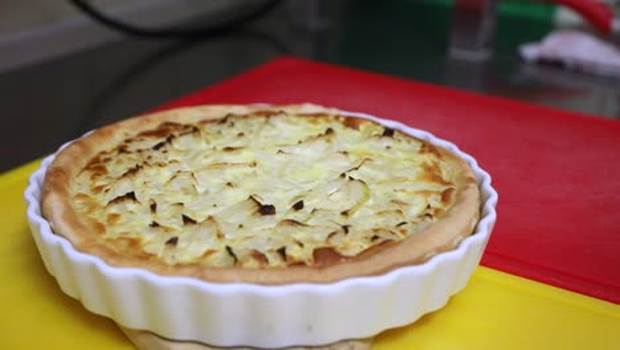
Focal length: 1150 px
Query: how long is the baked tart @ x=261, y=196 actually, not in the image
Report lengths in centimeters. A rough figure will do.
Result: 25
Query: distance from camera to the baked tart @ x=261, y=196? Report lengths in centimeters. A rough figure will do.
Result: 67
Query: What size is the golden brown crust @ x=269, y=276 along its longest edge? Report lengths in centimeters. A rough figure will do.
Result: 23
